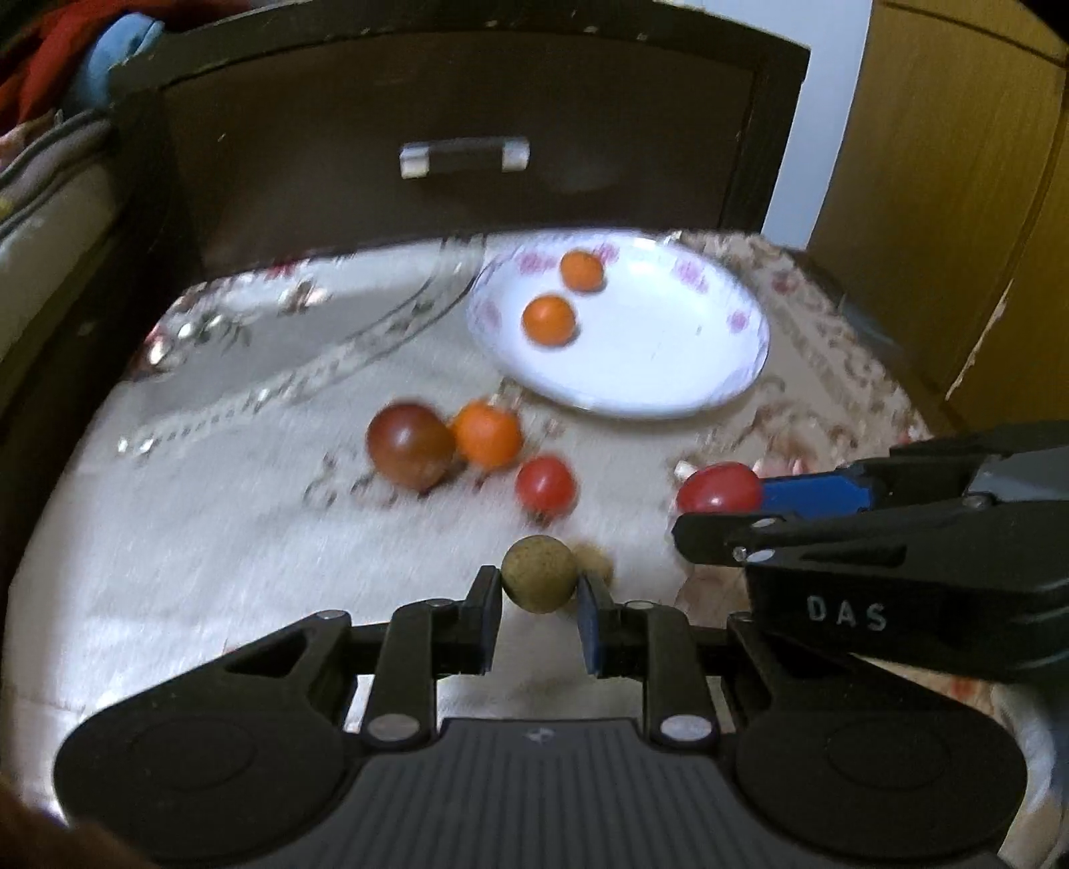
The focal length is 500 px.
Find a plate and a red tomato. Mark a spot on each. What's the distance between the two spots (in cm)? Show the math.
Plate: at (673, 339), depth ≈ 30.4 cm
Red tomato: at (547, 486), depth ≈ 21.8 cm
Offset in the image plane ≈ 12.2 cm
Depth offset = 30.4 - 21.8 = 8.6 cm
Distance = sqrt(offset in the image plane^2 + depth offset^2) = sqrt(12.2^2 + 8.6^2) = 14.9 cm
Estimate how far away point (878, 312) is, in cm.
69.9
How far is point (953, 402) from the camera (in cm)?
56.3
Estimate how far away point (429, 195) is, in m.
0.330
